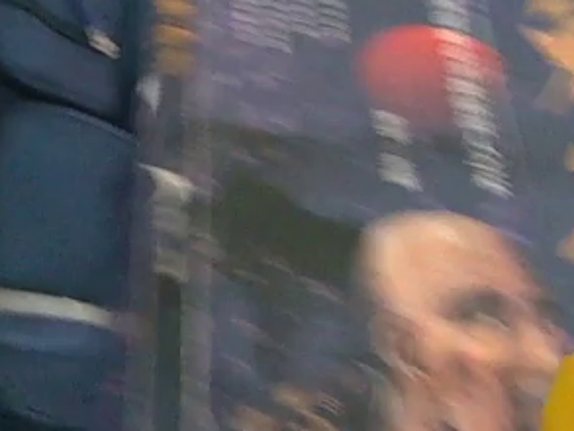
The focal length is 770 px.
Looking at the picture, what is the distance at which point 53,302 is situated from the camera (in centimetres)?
36.8

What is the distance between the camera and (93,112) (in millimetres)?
415

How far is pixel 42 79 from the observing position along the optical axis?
0.373 m

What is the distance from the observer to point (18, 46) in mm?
359

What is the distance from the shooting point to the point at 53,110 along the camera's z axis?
373 mm

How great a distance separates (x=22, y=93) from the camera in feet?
1.176

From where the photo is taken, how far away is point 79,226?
390mm

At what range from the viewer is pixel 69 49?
39.9 cm
